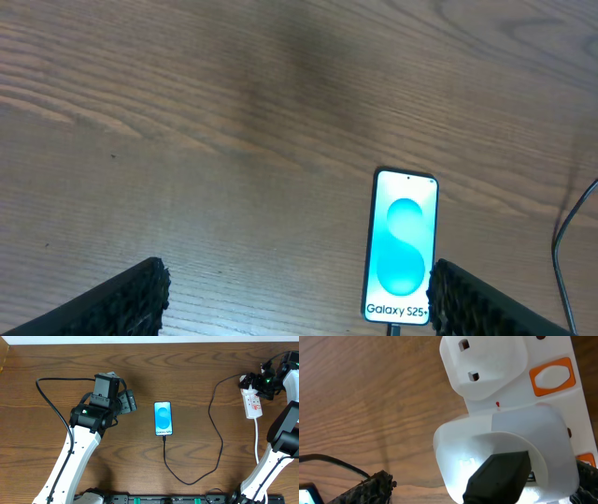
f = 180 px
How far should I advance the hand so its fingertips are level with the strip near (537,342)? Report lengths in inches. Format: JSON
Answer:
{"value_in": 1.0}
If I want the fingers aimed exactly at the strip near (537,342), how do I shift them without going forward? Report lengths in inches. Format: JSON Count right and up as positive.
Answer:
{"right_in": 1.3, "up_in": 2.7}
